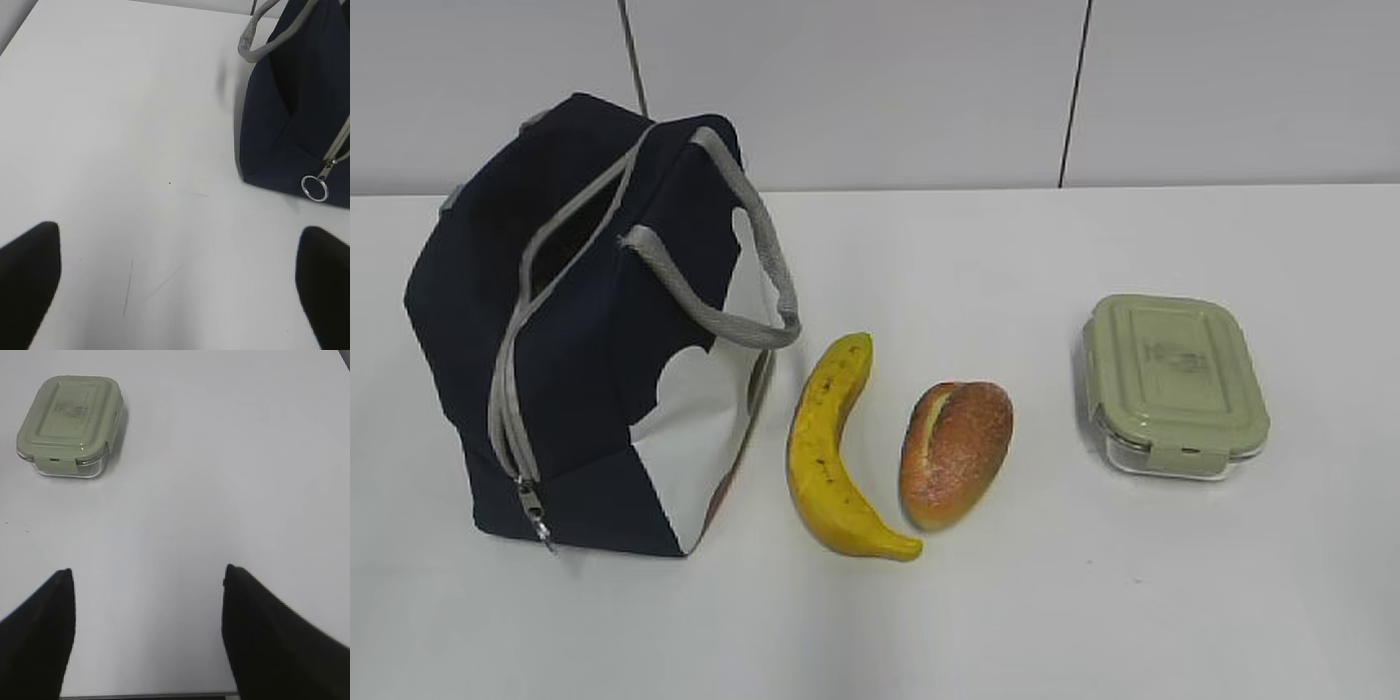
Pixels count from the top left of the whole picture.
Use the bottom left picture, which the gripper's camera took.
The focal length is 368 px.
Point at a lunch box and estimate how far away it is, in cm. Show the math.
Location: (69, 426)
Edge pixels: (24, 420), (119, 432)
Span in the image = √((119 − 24)² + (432 − 420)²) = 96 px
Real span ≈ 10.8 cm
Distance = focal length × real span / span in the image = 368 × 10.8 / 96 = 41.4 cm
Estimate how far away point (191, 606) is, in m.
0.353
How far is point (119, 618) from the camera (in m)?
0.349
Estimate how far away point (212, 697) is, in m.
0.314
